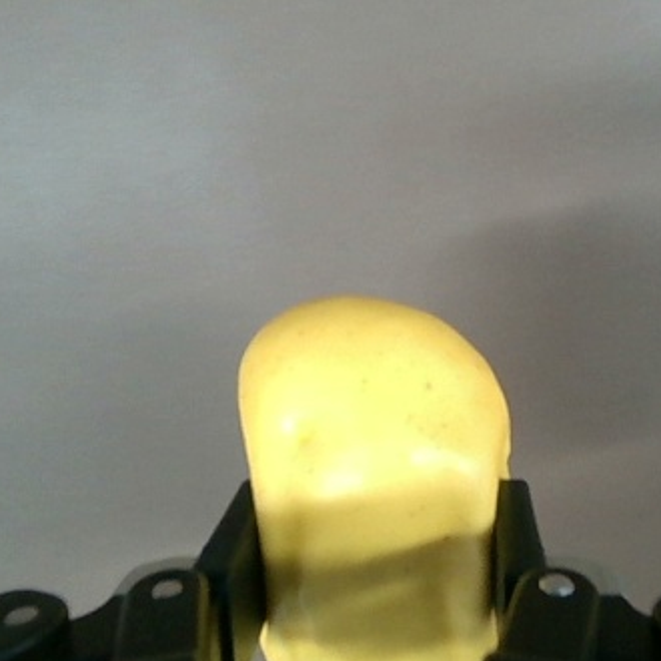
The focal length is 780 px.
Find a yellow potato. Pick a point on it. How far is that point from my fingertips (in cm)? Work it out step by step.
Where the fingertips would meet: at (384, 556), depth ≈ 16.4 cm
Yellow potato: at (375, 423), depth ≈ 14.3 cm
Ahead = object depth - fingertip depth = 14.3 - 16.4 = -2.1 cm
Right of the fingertips ≈ 0.0 cm
Down from the fingertips ≈ -3.3 cm
Straight-line distance = sqrt(ahead^2 + right^2 + down^2) = sqrt((-2.1)^2 + 0.0^2 + (-3.3)^2) = 3.9 cm
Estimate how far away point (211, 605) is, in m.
0.117
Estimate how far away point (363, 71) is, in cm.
28.8
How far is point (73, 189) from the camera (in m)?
0.295
